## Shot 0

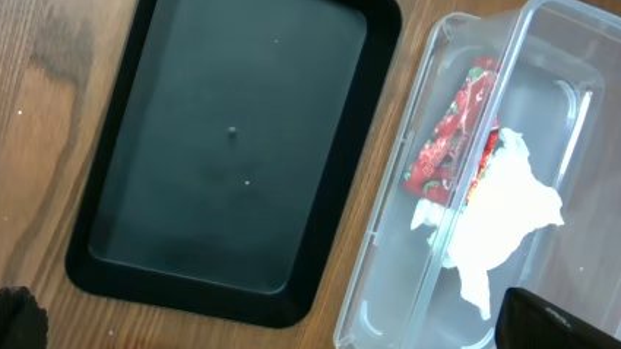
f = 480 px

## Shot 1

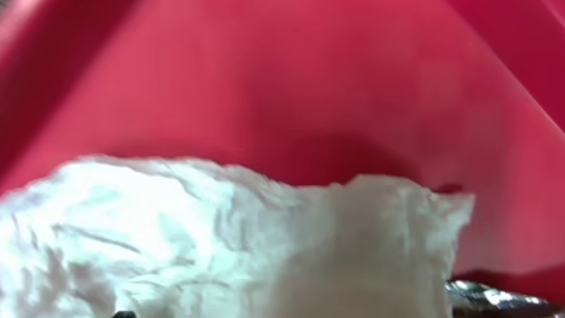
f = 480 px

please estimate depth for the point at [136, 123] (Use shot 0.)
Roughly 34.5 centimetres.

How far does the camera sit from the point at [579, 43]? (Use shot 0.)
Approximately 37.8 centimetres.

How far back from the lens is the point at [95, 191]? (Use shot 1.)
Somewhere near 10.5 centimetres.

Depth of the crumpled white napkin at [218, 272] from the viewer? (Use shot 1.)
The crumpled white napkin at [218, 272] sits about 10.8 centimetres away.

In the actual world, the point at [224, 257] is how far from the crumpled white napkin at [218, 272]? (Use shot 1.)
They're about 0.4 centimetres apart.

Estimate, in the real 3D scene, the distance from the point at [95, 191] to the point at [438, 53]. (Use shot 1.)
roughly 8.7 centimetres

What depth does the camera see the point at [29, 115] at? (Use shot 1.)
Looks like 10.3 centimetres.

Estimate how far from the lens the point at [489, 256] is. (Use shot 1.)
It's about 13.6 centimetres away.

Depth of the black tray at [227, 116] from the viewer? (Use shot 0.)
It's roughly 36.6 centimetres from the lens.

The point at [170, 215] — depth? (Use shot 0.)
Maybe 36.7 centimetres.

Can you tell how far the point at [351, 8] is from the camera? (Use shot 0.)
Estimated at 37.8 centimetres.

